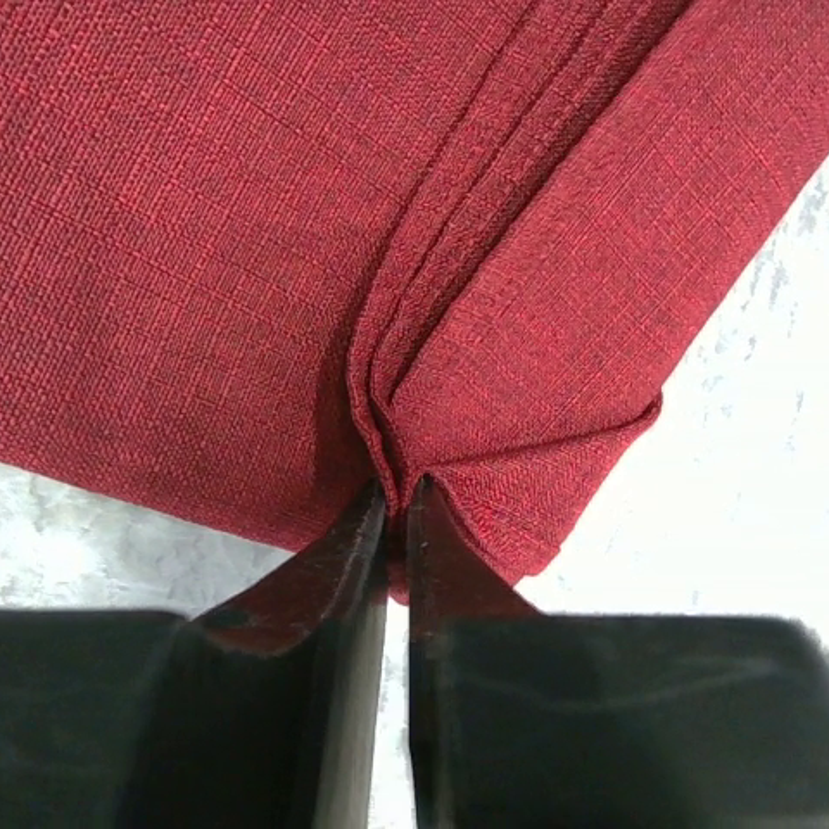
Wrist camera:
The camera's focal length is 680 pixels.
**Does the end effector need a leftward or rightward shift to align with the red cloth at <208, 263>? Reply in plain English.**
Horizontally, the red cloth at <208, 263> is offset from the gripper to the left.

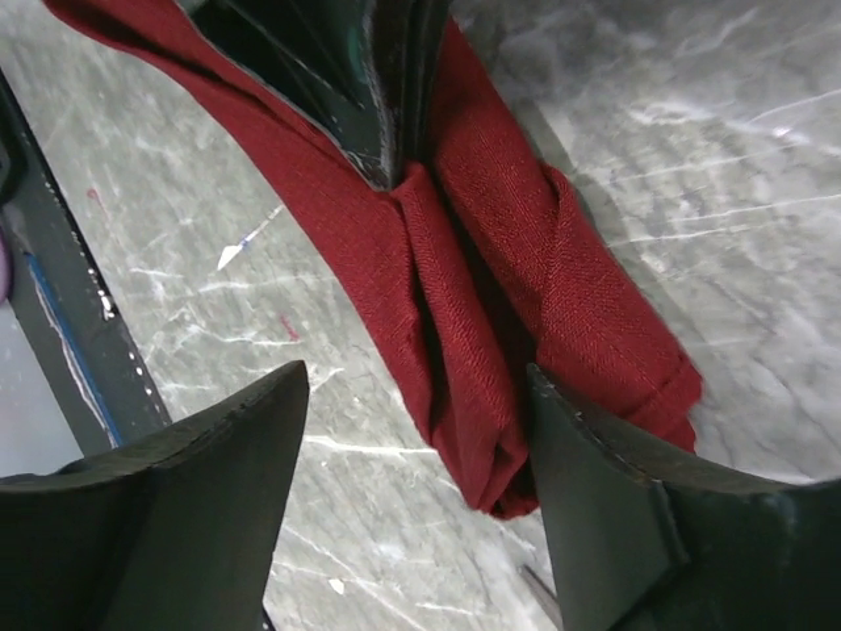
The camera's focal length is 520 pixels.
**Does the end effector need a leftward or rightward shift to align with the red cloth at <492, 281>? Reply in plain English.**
Horizontally, the red cloth at <492, 281> is offset from the gripper to the right.

